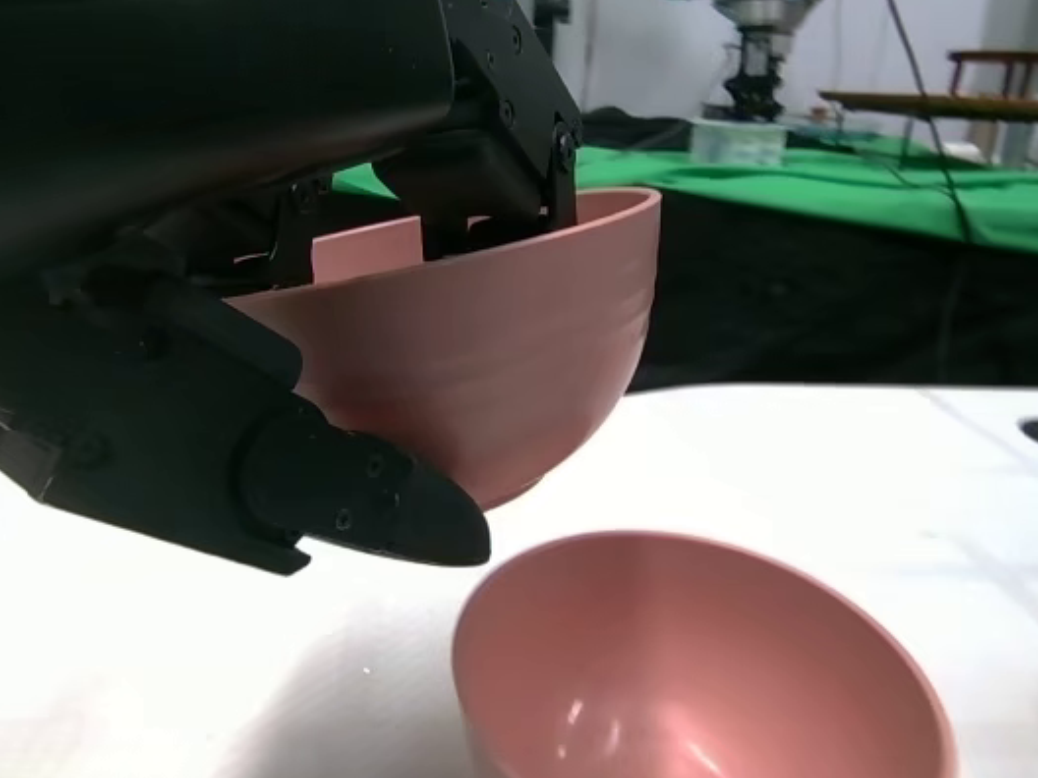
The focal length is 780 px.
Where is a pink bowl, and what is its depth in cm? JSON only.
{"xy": [630, 663], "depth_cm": 24.3}
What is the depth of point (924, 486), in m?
0.425
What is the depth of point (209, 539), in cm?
9.6
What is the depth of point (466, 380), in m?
0.131
